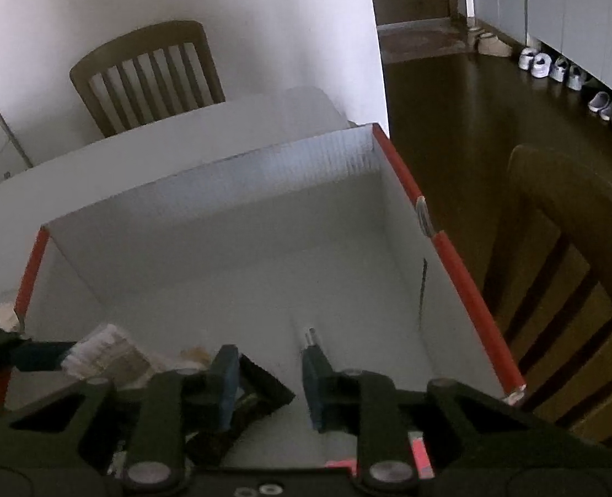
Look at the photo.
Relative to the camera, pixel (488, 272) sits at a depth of 512 mm.
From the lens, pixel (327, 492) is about 52 mm away.
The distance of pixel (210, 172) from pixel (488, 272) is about 396 mm.
